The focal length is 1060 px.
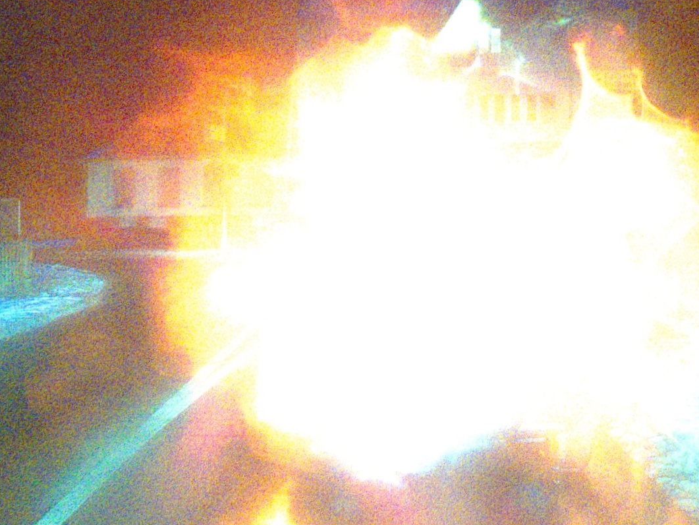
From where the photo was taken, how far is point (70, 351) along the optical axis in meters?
11.9

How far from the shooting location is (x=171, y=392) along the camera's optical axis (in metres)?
8.63

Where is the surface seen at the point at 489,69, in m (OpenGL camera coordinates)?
(6.61, 8.65, -49.44)

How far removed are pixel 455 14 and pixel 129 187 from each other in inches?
695

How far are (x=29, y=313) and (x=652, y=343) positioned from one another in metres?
8.58

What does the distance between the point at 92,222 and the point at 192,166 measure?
5.32 metres

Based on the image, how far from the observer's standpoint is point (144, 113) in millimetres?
68600

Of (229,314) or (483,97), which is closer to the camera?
(229,314)

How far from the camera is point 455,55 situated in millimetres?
49839

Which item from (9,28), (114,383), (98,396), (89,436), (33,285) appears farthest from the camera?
(9,28)

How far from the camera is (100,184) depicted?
52634 millimetres

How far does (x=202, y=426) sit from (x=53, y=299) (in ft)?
33.1

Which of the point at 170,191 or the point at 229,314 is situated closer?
the point at 229,314

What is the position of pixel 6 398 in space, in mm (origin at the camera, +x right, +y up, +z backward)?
(-2814, -1059, -9029)

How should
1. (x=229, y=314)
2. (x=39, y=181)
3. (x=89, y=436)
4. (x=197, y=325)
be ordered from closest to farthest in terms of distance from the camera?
(x=89, y=436)
(x=197, y=325)
(x=229, y=314)
(x=39, y=181)

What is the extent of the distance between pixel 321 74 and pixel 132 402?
144 ft

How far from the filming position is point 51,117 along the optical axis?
67786mm

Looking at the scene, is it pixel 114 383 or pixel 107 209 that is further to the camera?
pixel 107 209

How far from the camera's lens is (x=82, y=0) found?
250 ft

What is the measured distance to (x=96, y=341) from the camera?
42.1 ft

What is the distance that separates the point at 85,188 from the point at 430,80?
24.2 metres

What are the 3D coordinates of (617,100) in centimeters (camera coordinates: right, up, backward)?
(690, 397, -2689)

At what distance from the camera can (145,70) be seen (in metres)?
71.0
